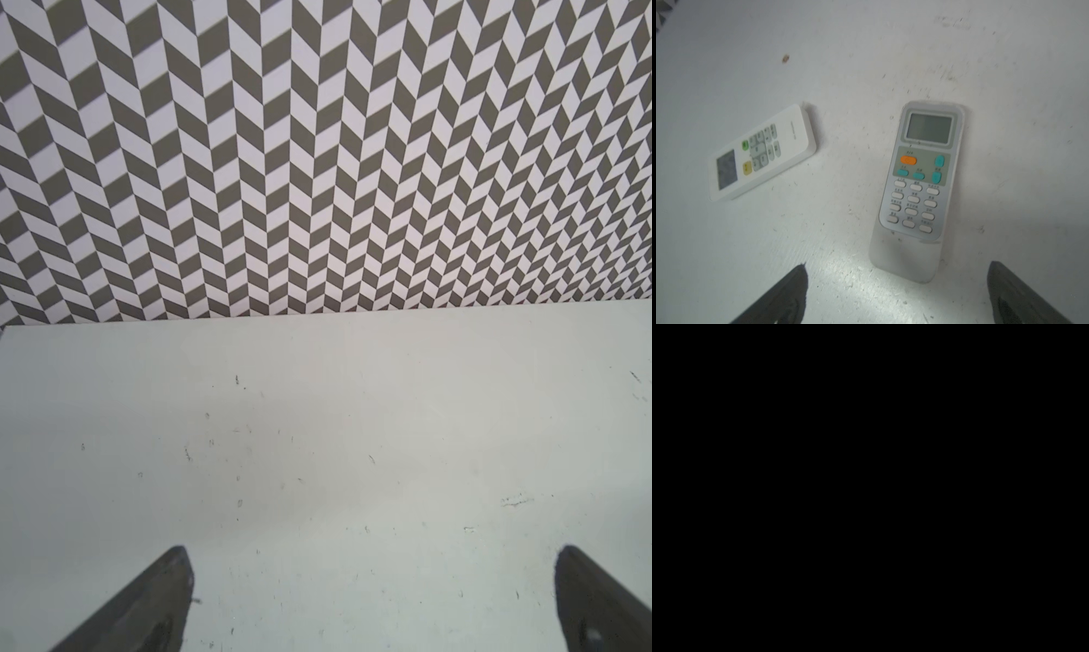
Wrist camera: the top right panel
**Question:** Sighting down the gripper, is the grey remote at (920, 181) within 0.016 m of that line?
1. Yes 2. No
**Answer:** 2.

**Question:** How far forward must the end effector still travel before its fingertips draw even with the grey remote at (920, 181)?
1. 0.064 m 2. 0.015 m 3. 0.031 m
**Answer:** 1.

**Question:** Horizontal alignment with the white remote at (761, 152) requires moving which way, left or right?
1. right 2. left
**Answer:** 2.

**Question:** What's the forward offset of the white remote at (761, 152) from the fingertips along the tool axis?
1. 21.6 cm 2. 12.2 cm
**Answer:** 2.

